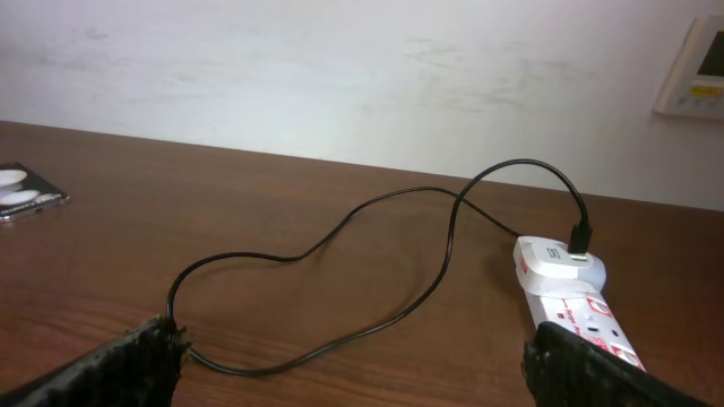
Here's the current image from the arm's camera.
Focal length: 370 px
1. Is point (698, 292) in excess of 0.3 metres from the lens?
yes
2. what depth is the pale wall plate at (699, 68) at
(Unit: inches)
Looks like 20 inches.
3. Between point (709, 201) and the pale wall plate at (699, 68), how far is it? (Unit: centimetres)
Just about 23 centimetres.
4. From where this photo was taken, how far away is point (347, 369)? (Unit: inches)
About 11 inches.
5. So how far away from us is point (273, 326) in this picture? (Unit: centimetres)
It's roughly 32 centimetres from the lens.
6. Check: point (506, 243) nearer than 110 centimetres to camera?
yes
